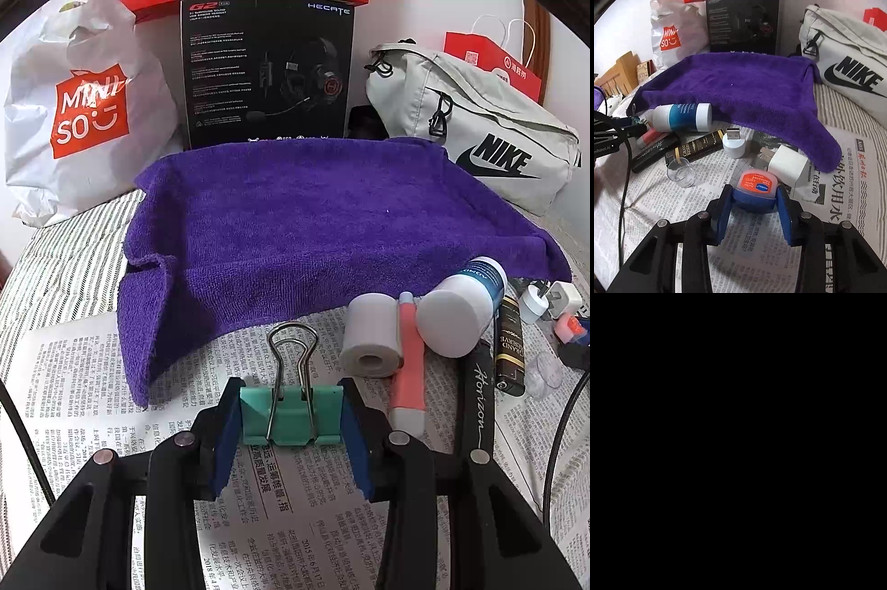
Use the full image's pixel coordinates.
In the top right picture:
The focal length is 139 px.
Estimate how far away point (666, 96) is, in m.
0.172
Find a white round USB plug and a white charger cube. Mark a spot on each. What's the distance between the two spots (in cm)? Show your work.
White round USB plug: pixel (734, 144), depth: about 13.1 cm
White charger cube: pixel (788, 167), depth: about 11.3 cm
Gap in the image plane: about 5.2 cm
Depth gap = 13.1 - 11.3 = 1.8 cm
Total distance = sqrt(gap in the image plane^2 + depth gap^2) = sqrt(5.2^2 + 1.8^2) = 5.5 cm
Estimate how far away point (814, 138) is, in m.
0.131
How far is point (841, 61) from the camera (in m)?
0.180
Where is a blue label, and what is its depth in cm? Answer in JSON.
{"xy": [682, 118], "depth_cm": 14.0}
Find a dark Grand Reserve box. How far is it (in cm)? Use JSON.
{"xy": [697, 146], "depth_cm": 14.4}
